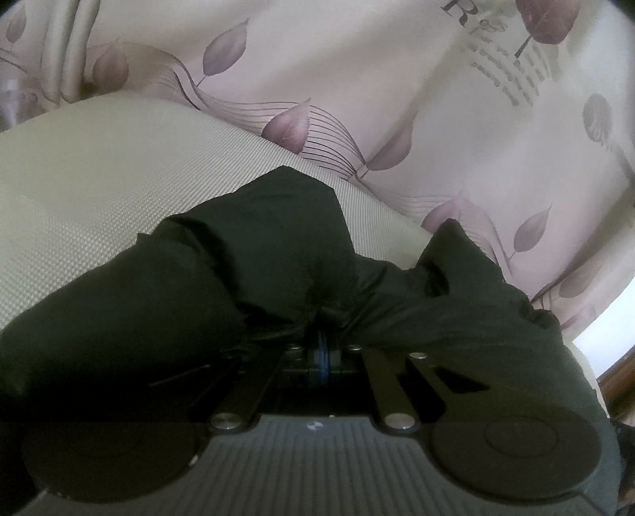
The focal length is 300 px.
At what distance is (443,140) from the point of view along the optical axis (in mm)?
307

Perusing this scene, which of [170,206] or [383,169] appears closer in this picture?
[170,206]

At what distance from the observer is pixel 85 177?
0.168 metres

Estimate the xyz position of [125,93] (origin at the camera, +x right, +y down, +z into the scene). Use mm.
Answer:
(-254, -234, 288)

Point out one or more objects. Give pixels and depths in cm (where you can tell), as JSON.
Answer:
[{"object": "leaf-print curtain", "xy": [357, 79], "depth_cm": 29.6}, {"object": "dark garment", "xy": [237, 254]}]

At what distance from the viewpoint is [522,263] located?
42.2 centimetres

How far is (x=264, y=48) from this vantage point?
28.6 centimetres

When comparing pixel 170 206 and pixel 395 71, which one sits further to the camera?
pixel 395 71

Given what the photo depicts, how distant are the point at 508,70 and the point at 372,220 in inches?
9.69

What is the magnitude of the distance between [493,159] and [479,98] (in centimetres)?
9.4

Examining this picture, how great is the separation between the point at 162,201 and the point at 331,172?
238 mm

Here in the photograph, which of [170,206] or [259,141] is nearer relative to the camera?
[170,206]

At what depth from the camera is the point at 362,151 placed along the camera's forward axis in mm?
349

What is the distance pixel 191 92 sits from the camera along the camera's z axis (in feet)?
1.073

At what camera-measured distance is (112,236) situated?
0.497ft

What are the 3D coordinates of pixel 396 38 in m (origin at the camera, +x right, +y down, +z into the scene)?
(0.096, -0.262, 0.254)

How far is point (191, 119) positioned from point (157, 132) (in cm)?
6.5

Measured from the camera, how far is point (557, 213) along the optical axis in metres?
0.349
